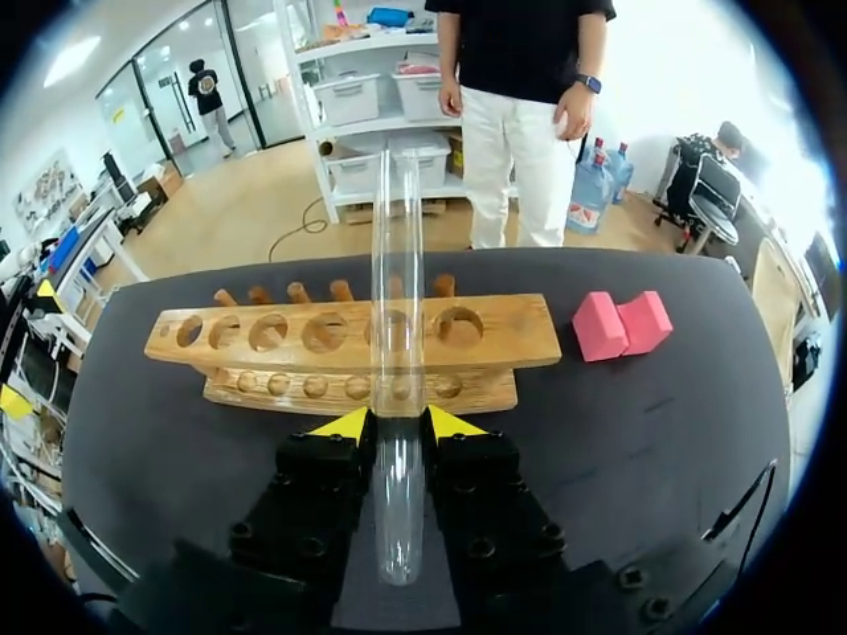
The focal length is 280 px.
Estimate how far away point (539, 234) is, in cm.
79.8
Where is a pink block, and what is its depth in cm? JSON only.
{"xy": [601, 334], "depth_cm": 16.8}
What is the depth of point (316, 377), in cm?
18.2
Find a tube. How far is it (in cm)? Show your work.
Position in the image: (399, 397)
Edge pixels: (372, 368), (422, 368)
Apparent size = 422 - 372 = 50 px
Physical size: about 1.9 cm
Distance from the camera = focal length * physical size / apparent size = 280 * 1.9 / 50 = 10.6 cm
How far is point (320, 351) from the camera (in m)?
0.118
